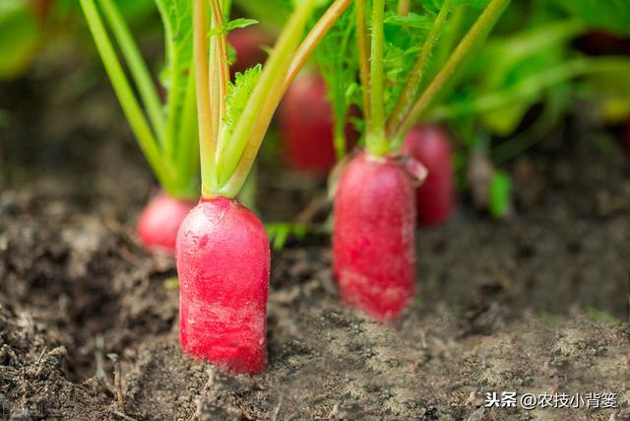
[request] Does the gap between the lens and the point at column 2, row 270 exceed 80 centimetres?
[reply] No
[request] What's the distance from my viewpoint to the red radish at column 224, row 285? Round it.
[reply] Approximately 32 centimetres.
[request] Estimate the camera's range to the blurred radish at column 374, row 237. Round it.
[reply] I'd estimate 35 centimetres.
